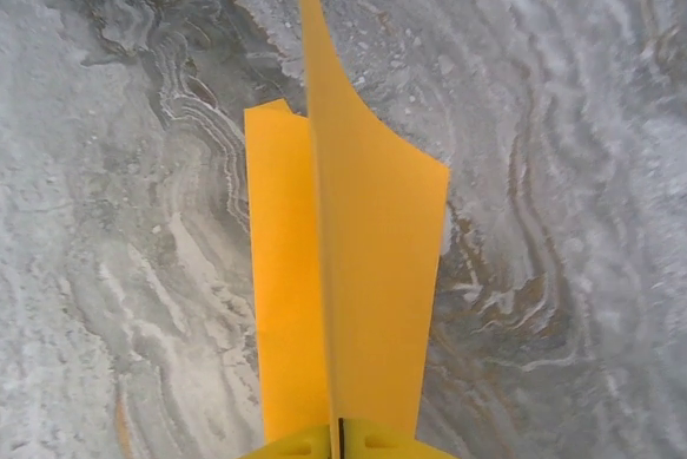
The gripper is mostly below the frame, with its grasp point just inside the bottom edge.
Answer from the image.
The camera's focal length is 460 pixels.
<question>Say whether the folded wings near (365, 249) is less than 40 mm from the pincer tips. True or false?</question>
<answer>false</answer>
